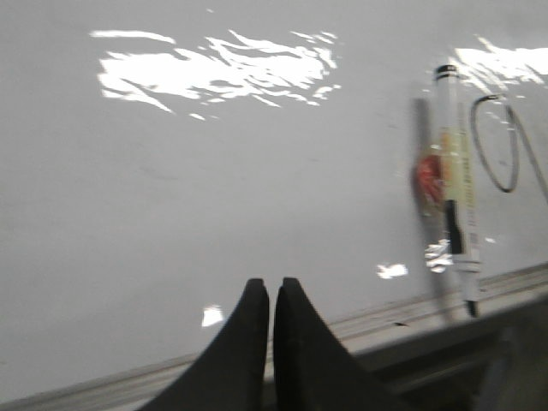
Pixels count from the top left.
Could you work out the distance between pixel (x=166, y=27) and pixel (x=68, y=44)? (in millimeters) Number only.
47
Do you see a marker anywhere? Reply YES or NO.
YES
